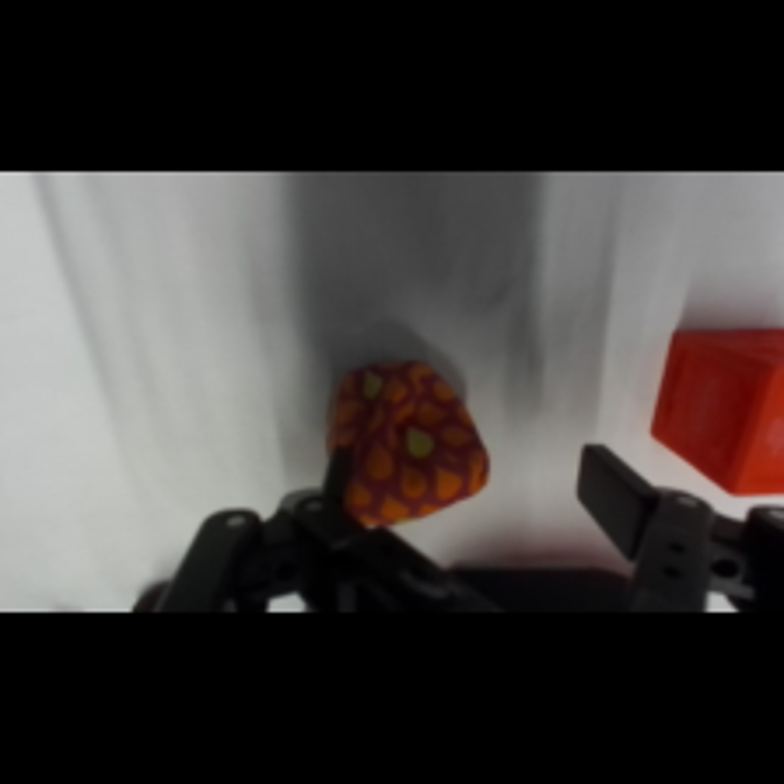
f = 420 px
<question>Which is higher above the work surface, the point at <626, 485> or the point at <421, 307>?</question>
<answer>the point at <626, 485></answer>
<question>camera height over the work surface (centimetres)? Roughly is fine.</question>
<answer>19 cm</answer>
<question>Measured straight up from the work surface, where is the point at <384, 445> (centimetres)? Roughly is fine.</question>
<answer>5 cm</answer>
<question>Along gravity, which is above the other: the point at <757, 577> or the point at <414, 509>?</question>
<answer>the point at <757, 577></answer>
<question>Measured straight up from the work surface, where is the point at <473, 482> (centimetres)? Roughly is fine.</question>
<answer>5 cm</answer>
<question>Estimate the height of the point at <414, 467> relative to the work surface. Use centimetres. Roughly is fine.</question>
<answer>5 cm</answer>
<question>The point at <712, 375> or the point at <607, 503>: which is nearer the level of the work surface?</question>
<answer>the point at <712, 375></answer>
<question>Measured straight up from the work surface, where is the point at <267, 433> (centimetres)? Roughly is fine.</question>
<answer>0 cm</answer>
